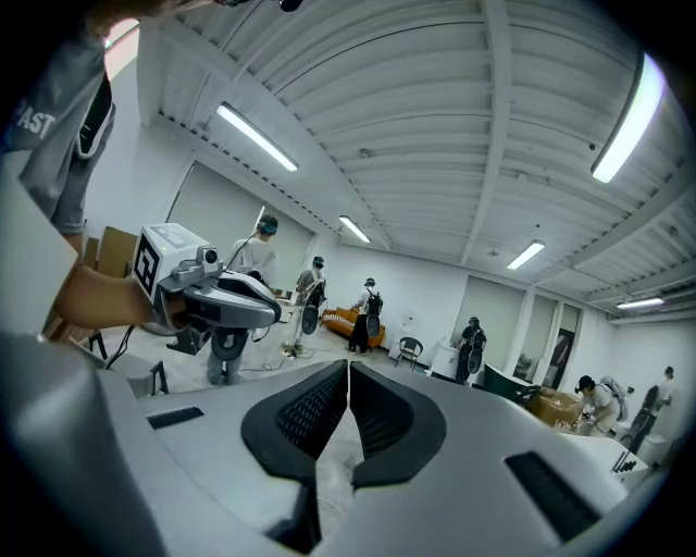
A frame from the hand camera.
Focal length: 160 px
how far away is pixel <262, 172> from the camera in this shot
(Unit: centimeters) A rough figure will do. That's 262 cm.
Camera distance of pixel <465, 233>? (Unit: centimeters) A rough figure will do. Roughly 249 cm from the viewpoint.
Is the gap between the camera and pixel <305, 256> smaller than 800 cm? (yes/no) Yes
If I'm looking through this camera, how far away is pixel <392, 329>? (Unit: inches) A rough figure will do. It's 163 in away.
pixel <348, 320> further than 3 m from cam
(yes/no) Yes
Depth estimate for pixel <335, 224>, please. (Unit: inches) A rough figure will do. The depth is 175 in.
